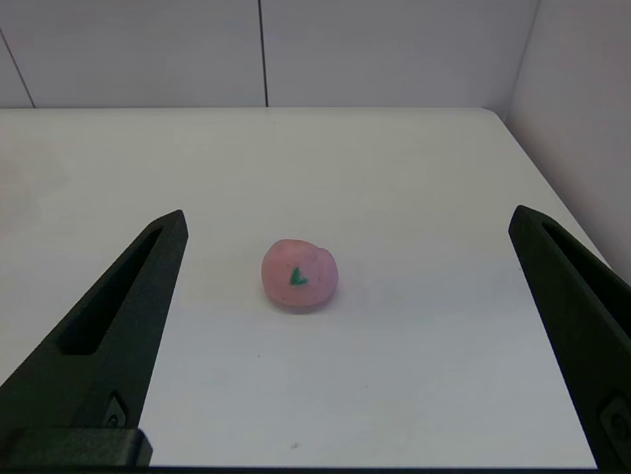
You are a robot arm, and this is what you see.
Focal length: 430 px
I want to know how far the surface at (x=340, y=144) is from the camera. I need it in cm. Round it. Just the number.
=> 56
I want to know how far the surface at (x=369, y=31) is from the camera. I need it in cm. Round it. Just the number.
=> 57
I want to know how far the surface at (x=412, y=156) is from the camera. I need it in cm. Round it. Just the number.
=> 53
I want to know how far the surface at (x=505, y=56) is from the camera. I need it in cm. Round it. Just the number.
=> 59
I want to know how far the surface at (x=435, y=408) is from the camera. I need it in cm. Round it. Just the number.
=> 28
